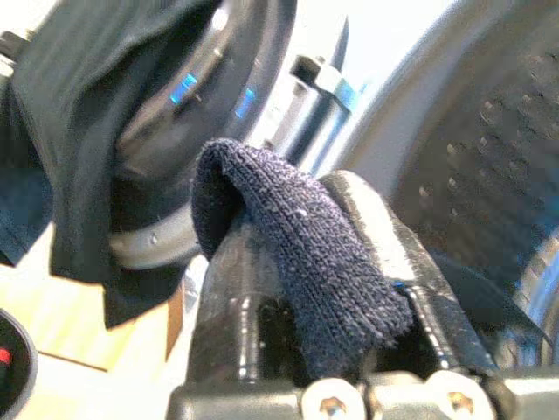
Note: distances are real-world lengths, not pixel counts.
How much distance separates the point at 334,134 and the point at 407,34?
0.275ft

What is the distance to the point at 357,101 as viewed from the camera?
0.821 feet

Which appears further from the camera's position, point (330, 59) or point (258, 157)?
point (330, 59)

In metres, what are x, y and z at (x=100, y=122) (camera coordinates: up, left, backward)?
(0.066, 0.144, -0.282)

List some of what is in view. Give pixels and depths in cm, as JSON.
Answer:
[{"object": "dark garment", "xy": [79, 130], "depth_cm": 28.2}]

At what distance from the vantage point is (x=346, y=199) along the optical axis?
0.068 meters

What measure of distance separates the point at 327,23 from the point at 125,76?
0.166 metres

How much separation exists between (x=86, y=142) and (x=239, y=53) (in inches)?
5.72

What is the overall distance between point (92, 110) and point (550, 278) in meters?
0.572

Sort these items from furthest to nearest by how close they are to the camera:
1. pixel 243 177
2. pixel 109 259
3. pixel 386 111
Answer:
1. pixel 109 259
2. pixel 386 111
3. pixel 243 177

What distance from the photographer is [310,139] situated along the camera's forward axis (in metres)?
0.285

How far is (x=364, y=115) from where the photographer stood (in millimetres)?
235

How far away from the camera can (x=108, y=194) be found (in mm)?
297

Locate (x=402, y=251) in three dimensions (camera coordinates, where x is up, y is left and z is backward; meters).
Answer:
(-0.008, -0.021, -0.061)

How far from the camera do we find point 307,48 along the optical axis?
285 millimetres

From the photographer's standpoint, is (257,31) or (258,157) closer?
(258,157)

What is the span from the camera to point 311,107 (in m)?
0.278

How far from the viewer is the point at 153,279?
347 mm
